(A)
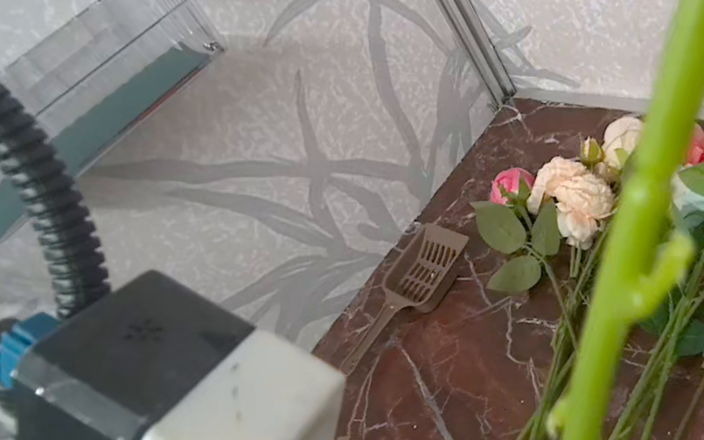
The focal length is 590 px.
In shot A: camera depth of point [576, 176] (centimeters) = 60
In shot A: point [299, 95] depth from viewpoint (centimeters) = 77
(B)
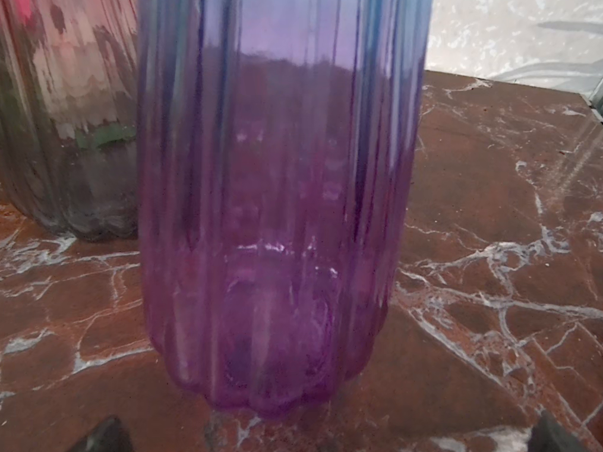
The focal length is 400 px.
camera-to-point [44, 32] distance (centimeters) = 15
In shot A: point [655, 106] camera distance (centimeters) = 5
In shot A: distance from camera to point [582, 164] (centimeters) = 61
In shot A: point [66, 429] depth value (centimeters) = 10
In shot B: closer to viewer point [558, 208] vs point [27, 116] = point [27, 116]
